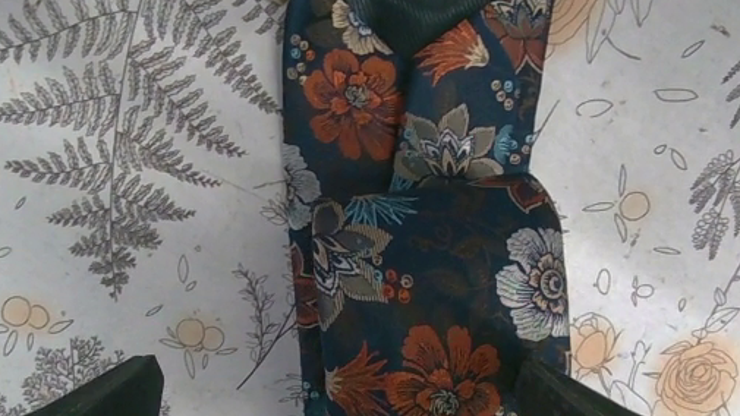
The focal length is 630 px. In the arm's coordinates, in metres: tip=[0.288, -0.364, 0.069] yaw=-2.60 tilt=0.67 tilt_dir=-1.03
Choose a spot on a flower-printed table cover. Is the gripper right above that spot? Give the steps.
Flower-printed table cover: at (8, 211)
Going straight down, the gripper lands at: (341, 370)
Gap right in the image ≈ -0.109 m
Gap up in the image ≈ 0.032 m
Image right, in the arm's axes = (cos(yaw), sin(yaw)) = (cos(-2.60), sin(-2.60)) = (-0.857, -0.516)
Image up, in the arm's axes = (-sin(yaw), cos(yaw)) = (0.516, -0.857)
Move = gap right * image right + gap up * image up = -0.109 * (-0.857, -0.516) + 0.032 * (0.516, -0.857) = (0.110, 0.029) m
Goal = tip + move = (0.288, -0.364) + (0.110, 0.029) = (0.398, -0.335) m
Length of the move = sqrt(0.110^2 + 0.029^2) = 0.114 m
Lined up (within 0.02 m)? 0.114 >= 0.02, so no
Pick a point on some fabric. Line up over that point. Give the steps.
Fabric: at (427, 236)
Going straight down, the gripper lands at: (341, 370)
Gap right in the image ≈ 0.019 m
Gap up in the image ≈ 0.032 m
Image right, in the arm's axes = (cos(yaw), sin(yaw)) = (cos(-2.60), sin(-2.60)) = (-0.857, -0.516)
Image up, in the arm's axes = (-sin(yaw), cos(yaw)) = (0.516, -0.857)
Move = gap right * image right + gap up * image up = 0.019 * (-0.857, -0.516) + 0.032 * (0.516, -0.857) = (0.000, -0.037) m
Goal = tip + move = (0.288, -0.364) + (0.000, -0.037) = (0.288, -0.401) m
Length of the move = sqrt(0.000^2 + (-0.037)^2) = 0.037 m
Lined up already (within 0.02 m)? 0.037 >= 0.02, so no
